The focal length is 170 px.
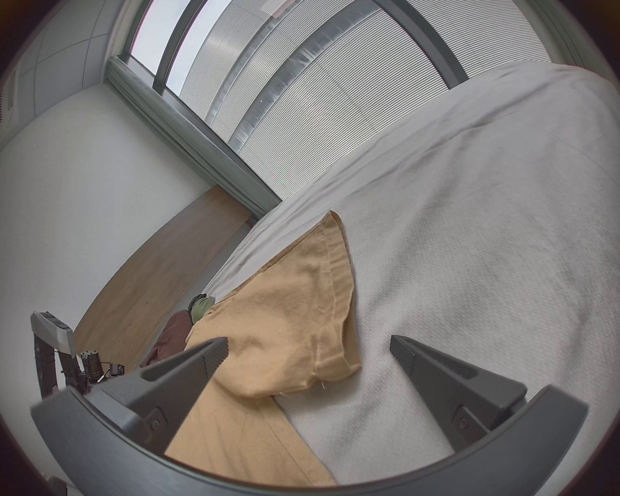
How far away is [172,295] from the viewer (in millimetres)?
814

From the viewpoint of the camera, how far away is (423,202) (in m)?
0.161

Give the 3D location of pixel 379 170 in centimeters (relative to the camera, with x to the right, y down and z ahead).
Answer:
(13.8, -15.2, 31.4)

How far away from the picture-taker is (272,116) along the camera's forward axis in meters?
0.948

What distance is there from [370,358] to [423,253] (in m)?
0.087

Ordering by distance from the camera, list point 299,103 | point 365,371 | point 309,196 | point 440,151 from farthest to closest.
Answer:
1. point 299,103
2. point 309,196
3. point 440,151
4. point 365,371

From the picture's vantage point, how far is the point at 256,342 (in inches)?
6.01

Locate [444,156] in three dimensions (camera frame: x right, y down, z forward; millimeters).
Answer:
(182, -125, 185)

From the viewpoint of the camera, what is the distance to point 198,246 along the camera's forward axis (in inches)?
40.55

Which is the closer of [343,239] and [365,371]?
[365,371]

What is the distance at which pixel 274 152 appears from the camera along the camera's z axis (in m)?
1.113

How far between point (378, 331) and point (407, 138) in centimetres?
44.5

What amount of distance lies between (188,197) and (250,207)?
1.653 ft

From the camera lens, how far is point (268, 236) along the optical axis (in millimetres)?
596

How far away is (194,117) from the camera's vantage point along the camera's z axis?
1045 millimetres

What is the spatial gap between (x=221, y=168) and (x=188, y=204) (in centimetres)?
36.7

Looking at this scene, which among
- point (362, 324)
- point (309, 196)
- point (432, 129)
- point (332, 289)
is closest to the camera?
point (362, 324)

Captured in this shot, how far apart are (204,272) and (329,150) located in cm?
109.8

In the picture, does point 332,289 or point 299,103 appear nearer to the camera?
point 332,289

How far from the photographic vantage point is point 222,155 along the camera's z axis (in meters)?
1.102

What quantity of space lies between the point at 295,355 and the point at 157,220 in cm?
133.2

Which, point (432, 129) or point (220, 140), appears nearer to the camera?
point (432, 129)

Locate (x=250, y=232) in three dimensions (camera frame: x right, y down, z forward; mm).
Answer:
(-444, -116, 1249)
